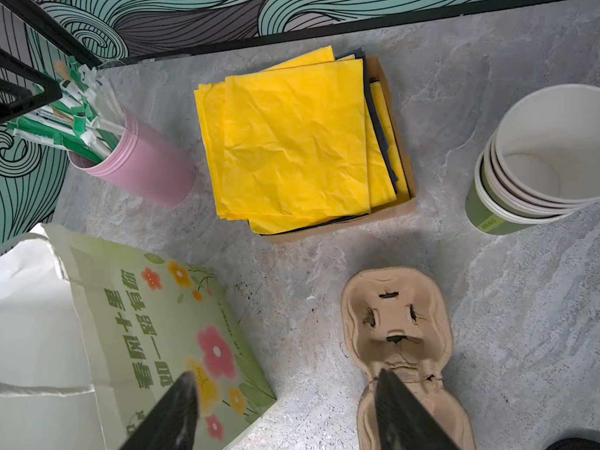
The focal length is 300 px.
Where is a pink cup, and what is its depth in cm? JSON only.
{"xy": [148, 167], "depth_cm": 44.1}
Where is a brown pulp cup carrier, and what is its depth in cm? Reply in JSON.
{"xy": [397, 328], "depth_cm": 34.7}
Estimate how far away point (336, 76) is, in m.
0.40
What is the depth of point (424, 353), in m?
0.32
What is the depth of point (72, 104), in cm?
37.6
